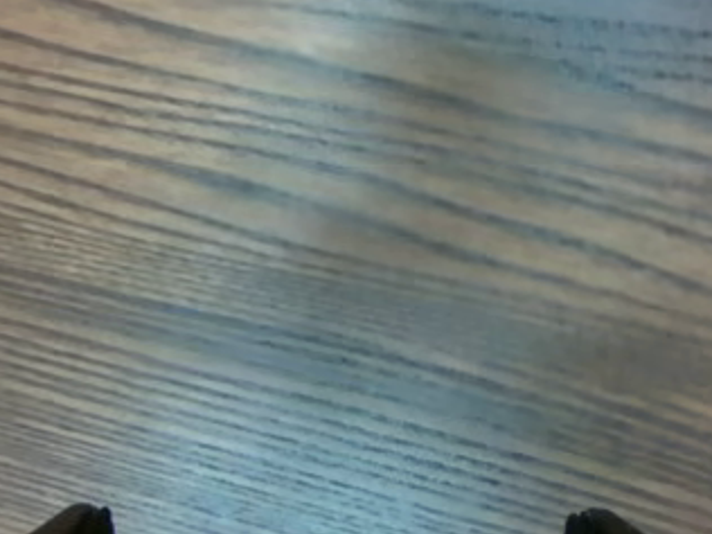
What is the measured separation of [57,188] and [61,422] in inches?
2.47

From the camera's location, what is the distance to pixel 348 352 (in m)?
0.178

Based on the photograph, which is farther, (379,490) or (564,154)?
(379,490)

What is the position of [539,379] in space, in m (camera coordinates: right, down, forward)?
(0.043, 0.027, 0.174)

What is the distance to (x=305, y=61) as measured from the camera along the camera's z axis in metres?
0.164

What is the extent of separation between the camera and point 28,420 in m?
0.193

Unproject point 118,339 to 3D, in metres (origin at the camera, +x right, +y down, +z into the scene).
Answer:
(-0.061, 0.018, 0.184)

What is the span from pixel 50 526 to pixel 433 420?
0.112 m

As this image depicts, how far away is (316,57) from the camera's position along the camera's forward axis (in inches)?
6.42

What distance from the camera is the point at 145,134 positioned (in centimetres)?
17.1

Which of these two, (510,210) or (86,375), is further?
(86,375)

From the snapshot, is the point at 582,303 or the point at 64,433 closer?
the point at 582,303

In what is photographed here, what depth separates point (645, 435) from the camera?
17.5 cm

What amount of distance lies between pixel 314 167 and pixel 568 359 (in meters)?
0.074

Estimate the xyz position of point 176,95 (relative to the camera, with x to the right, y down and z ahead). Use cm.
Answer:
(-4.2, -4.0, 16.8)

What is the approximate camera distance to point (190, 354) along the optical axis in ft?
0.601

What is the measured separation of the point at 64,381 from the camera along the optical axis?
0.620ft

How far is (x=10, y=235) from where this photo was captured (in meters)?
0.181

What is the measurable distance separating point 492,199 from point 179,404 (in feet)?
0.308

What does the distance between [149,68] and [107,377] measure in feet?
0.258
